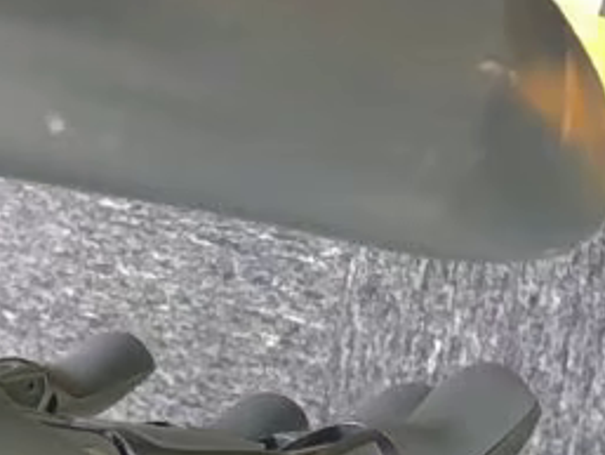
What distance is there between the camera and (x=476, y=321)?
0.755 metres

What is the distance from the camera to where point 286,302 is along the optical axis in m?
0.873

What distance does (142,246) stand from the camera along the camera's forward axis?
39.26 inches

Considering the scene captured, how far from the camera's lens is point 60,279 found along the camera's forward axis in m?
1.075
